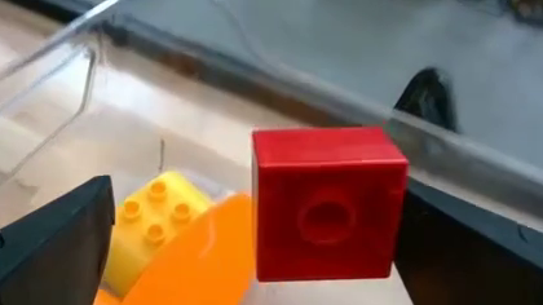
Q: Depth check: is the red brick at 329,204 in front of the spot at pixel 232,128 from the camera's point of view?
A: Yep.
Q: How far away from the viewer does the spot at pixel 138,80 sit? Use centimeters.
A: 27.6 cm, roughly.
Q: What's the camera's distance to the spot at pixel 427,253? Use centimeters.
A: 9.2 cm.
